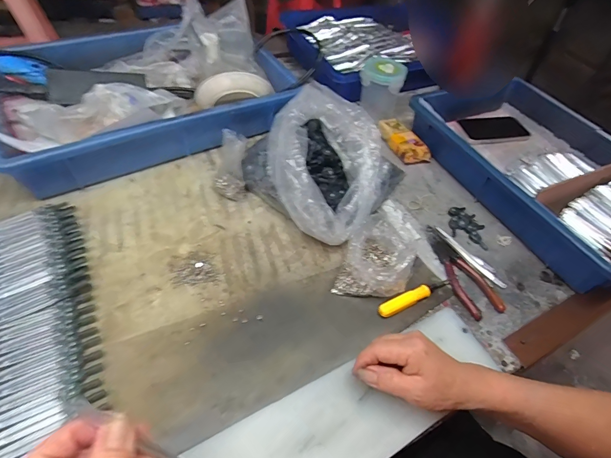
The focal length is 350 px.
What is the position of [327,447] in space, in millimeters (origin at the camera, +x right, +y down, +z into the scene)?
(22, 201, 326)

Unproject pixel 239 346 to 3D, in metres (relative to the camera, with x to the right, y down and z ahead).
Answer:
(-0.071, 0.129, 0.399)

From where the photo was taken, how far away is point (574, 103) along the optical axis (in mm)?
2046

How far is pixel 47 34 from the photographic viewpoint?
1539mm

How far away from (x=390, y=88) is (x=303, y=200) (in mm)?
311

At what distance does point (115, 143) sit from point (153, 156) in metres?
0.053

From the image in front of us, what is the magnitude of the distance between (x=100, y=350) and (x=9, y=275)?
14.5 centimetres

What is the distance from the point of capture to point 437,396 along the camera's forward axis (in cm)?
30.4

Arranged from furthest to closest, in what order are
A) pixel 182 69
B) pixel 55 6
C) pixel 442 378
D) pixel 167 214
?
pixel 55 6 > pixel 182 69 > pixel 167 214 > pixel 442 378

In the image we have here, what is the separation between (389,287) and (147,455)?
0.277 m

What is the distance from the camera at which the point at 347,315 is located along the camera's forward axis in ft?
1.388

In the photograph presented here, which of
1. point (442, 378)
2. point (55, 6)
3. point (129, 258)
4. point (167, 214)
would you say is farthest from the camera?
point (55, 6)

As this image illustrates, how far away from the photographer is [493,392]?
0.306 metres

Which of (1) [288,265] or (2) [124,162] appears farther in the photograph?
(2) [124,162]

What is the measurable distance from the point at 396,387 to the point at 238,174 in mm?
352

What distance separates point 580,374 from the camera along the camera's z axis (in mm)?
961

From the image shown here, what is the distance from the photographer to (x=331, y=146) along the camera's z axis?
54.2 cm

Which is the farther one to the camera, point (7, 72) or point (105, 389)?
point (7, 72)

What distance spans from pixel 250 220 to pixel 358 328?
8.52 inches

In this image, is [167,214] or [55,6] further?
[55,6]

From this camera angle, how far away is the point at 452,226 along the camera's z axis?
0.514m

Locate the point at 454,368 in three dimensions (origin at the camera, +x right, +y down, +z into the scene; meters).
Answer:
(0.140, 0.130, 0.316)

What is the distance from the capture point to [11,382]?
367mm
